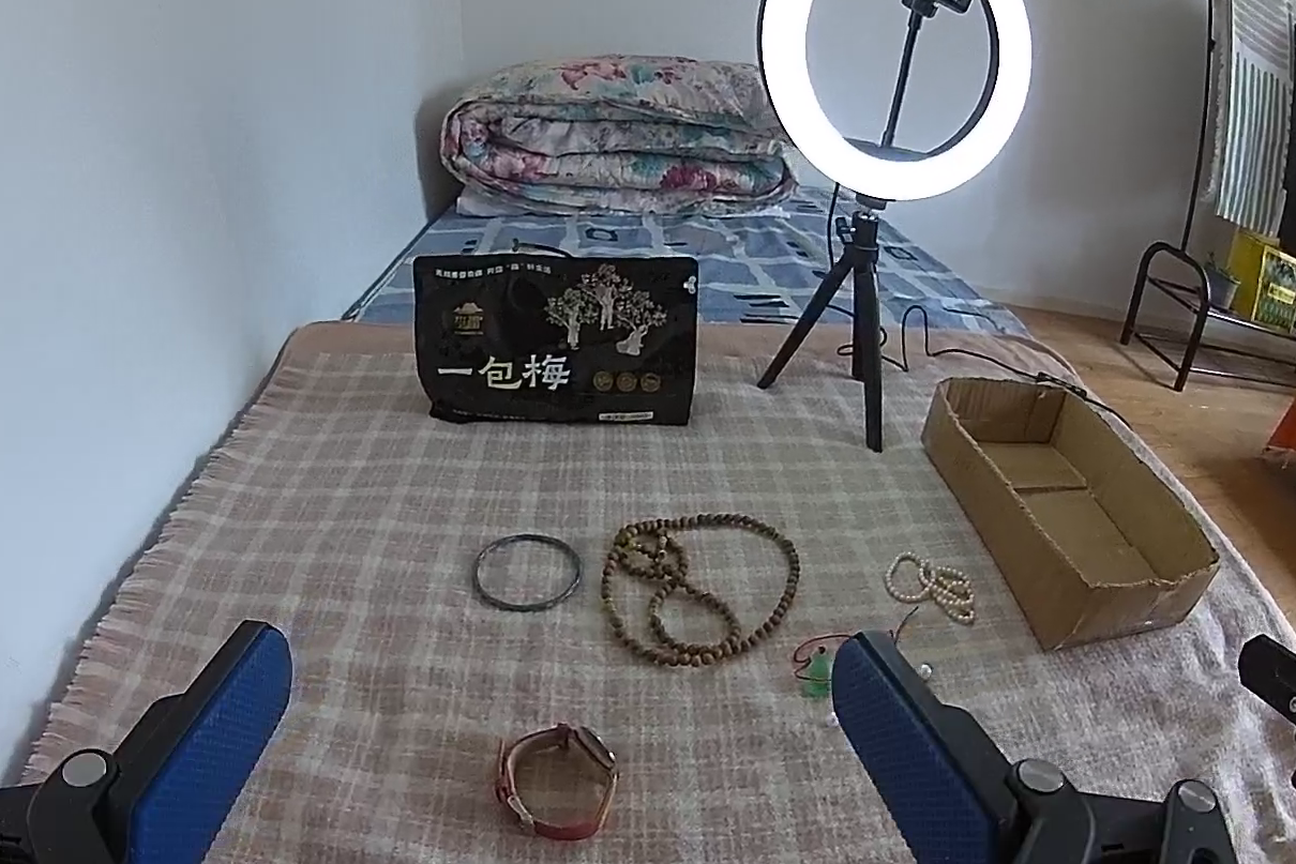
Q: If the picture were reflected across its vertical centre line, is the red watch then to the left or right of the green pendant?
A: Right
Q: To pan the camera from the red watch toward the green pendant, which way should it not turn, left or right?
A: Left
